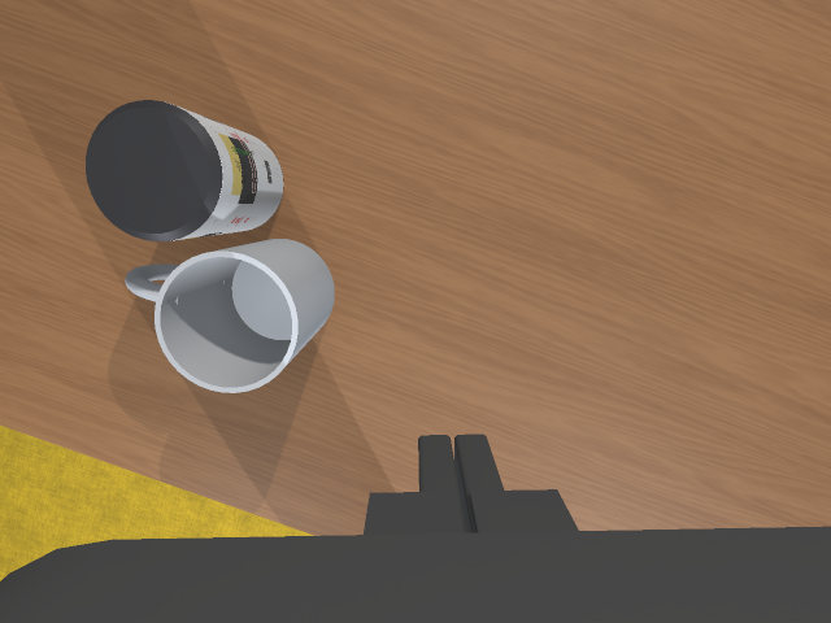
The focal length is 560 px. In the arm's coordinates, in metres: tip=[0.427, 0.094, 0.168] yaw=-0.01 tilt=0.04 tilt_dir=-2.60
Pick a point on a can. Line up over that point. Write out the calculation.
Can: pixel (179, 174)
Spot straight below the gripper: (440, 306)
Gap right in the image ≈ -0.124 m
Gap up in the image ≈ 0.087 m
Image right, in the arm's axes = (cos(yaw), sin(yaw)) = (cos(-0.01), sin(-0.01)) = (1.000, -0.010)
Image up, in the arm's axes = (-sin(yaw), cos(yaw)) = (0.010, 1.000)
Move = gap right × image right + gap up × image up = -0.124 × (1.000, -0.010) + 0.087 × (0.010, 1.000) = (-0.123, 0.088) m
New position = tip + move = (0.427, 0.094) + (-0.123, 0.088) = (0.304, 0.182) m
Distance to move = √((-0.123)² + 0.088²) = 0.151 m
Already lined up (within 0.02 m)? 0.151 ≥ 0.02, so no
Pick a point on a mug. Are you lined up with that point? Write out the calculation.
Mug: pixel (238, 310)
Spot straight below the gripper: (440, 306)
Gap right in the image ≈ -0.143 m
Gap up in the image ≈ 0.000 m
Image right, in the arm's axes = (cos(yaw), sin(yaw)) = (cos(-0.01), sin(-0.01)) = (1.000, -0.010)
Image up, in the arm's axes = (-sin(yaw), cos(yaw)) = (0.010, 1.000)
Move = gap right × image right + gap up × image up = -0.143 × (1.000, -0.010) + 0.000 × (0.010, 1.000) = (-0.143, 0.001) m
New position = tip + move = (0.427, 0.094) + (-0.143, 0.001) = (0.284, 0.095) m
Distance to move = √((-0.143)² + 0.001²) = 0.143 m
Lined up (within 0.02 m)? 0.143 ≥ 0.02, so no
